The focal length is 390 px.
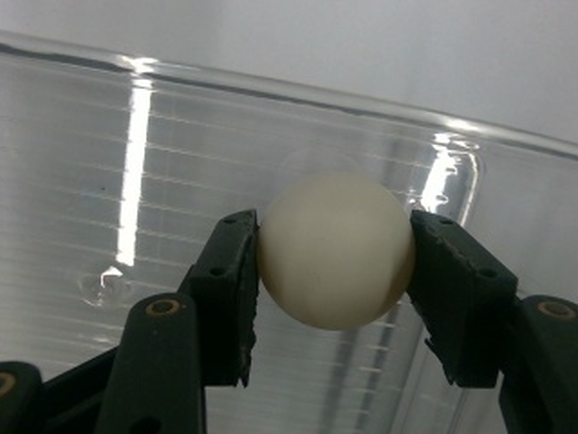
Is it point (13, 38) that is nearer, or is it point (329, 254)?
point (329, 254)

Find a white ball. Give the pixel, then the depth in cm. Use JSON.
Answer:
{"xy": [335, 250], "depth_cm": 7.7}

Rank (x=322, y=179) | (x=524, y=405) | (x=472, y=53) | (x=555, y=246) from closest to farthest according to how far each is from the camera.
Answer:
1. (x=524, y=405)
2. (x=322, y=179)
3. (x=472, y=53)
4. (x=555, y=246)

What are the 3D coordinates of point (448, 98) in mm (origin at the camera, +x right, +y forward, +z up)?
(56, 136, 42)

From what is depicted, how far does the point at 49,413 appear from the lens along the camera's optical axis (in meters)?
0.06

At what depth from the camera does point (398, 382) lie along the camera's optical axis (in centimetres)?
17.3

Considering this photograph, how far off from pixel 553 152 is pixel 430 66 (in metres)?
0.06

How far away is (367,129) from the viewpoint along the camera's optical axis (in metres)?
0.14

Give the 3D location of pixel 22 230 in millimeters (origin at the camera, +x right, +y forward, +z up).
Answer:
(-103, 154, -5)

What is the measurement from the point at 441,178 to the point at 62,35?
0.14m

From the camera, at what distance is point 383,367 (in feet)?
0.56

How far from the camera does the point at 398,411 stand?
0.18 m

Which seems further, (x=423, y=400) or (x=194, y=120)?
(x=423, y=400)

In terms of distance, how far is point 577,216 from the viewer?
149mm

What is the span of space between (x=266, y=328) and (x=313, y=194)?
9.5 centimetres

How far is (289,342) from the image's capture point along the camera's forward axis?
0.551 feet

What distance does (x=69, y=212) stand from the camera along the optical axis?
0.495 ft
